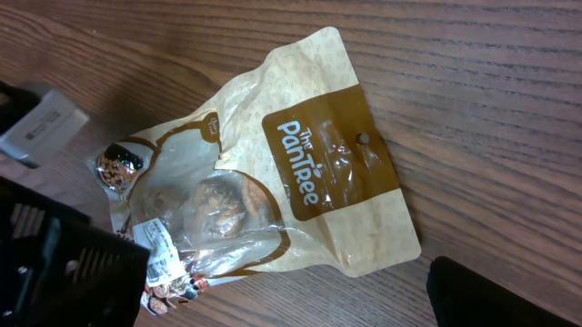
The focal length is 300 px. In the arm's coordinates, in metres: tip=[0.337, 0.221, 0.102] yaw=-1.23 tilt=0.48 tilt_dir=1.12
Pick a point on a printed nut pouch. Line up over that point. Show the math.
Printed nut pouch: at (251, 186)
Going straight down, the gripper lands at: (338, 208)
Offset right in the picture: about -0.057 m
Offset up in the picture: about 0.010 m
Picture right, in the arm's axes = (cos(yaw), sin(yaw)) = (cos(-1.23), sin(-1.23)) = (0.334, -0.942)
Picture up, in the arm's axes = (-sin(yaw), cos(yaw)) = (0.942, 0.334)
Move = offset right * picture right + offset up * picture up = -0.057 * (0.334, -0.942) + 0.010 * (0.942, 0.334) = (-0.010, 0.057) m
New position = tip + move = (0.337, 0.221) + (-0.010, 0.057) = (0.327, 0.278) m
Length of the move = sqrt((-0.010)^2 + 0.057^2) = 0.058 m
Lined up to begin with (within 0.02 m)? 0.058 >= 0.02, so no
